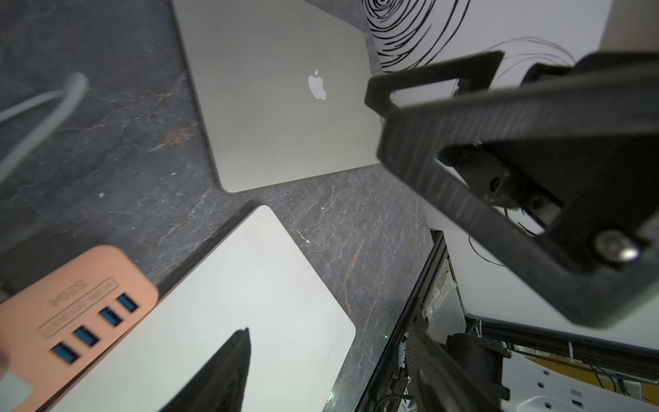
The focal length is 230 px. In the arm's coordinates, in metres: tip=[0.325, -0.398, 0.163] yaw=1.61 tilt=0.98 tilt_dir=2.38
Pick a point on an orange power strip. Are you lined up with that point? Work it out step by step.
Orange power strip: at (62, 321)
Spot straight below the gripper: (205, 293)
Gap right in the image ≈ -0.077 m
Gap up in the image ≈ 0.000 m
Image right, in the arm's axes = (cos(yaw), sin(yaw)) = (cos(1.61), sin(1.61)) = (-0.039, 0.999)
Image up, in the arm's axes = (-sin(yaw), cos(yaw)) = (-0.999, -0.039)
Move = gap right * image right + gap up * image up = -0.077 * (-0.039, 0.999) + 0.000 * (-0.999, -0.039) = (0.003, -0.077) m
Goal = tip + move = (0.325, -0.398) + (0.003, -0.077) = (0.328, -0.475) m
Distance to move = sqrt(0.003^2 + (-0.077)^2) = 0.077 m
Lined up (within 0.02 m)? 0.077 >= 0.02, so no
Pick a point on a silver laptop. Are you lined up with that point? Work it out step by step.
Silver laptop: at (278, 60)
Spot straight below the gripper: (205, 293)
Gap right in the image ≈ 0.060 m
Gap up in the image ≈ 0.231 m
Image right, in the arm's axes = (cos(yaw), sin(yaw)) = (cos(1.61), sin(1.61)) = (-0.039, 0.999)
Image up, in the arm's axes = (-sin(yaw), cos(yaw)) = (-0.999, -0.039)
Move = gap right * image right + gap up * image up = 0.060 * (-0.039, 0.999) + 0.231 * (-0.999, -0.039) = (-0.233, 0.051) m
Goal = tip + move = (0.325, -0.398) + (-0.233, 0.051) = (0.092, -0.347) m
Distance to move = sqrt((-0.233)^2 + 0.051^2) = 0.239 m
Lined up (within 0.02 m)? 0.239 >= 0.02, so no
